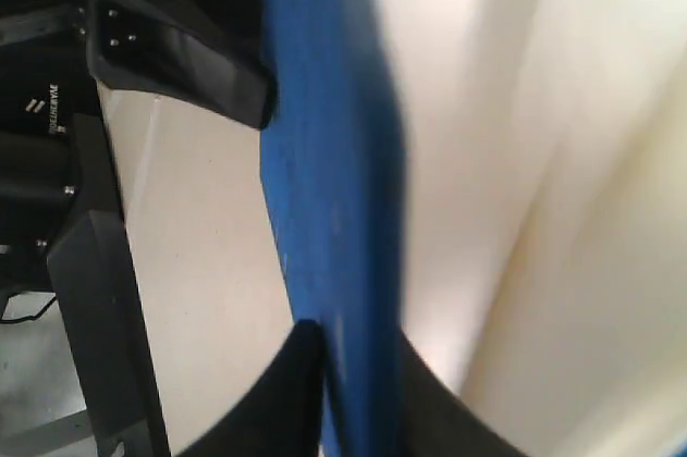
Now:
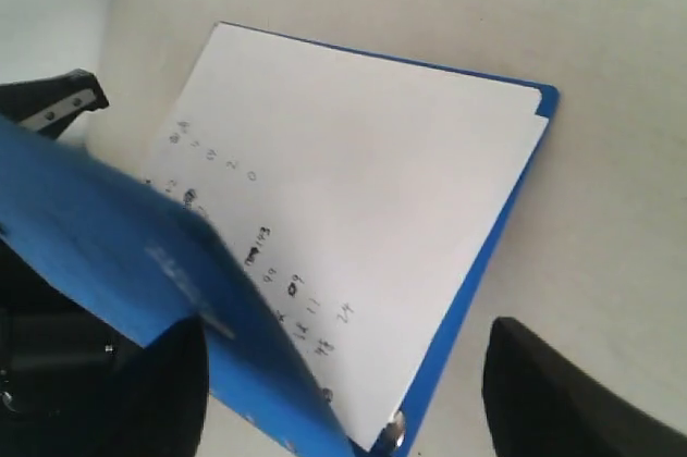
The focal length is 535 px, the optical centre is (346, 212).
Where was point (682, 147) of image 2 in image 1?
out of view
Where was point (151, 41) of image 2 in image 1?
out of view
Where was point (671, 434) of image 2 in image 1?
on the gripper
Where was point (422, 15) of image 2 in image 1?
out of view
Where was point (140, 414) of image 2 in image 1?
on the gripper
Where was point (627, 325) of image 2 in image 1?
out of view
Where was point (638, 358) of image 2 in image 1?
out of view
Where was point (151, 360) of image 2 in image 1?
on the gripper
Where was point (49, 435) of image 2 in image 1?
on the gripper
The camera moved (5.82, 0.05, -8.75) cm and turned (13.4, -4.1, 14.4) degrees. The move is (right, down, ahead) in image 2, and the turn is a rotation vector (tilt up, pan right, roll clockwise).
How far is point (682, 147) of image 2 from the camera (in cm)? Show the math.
Same point in image 1: out of view, so can't triangulate
Depth ≈ 16.5 cm
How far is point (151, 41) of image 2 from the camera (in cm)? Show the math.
Same point in image 1: out of view, so can't triangulate
Depth ≈ 63.4 cm
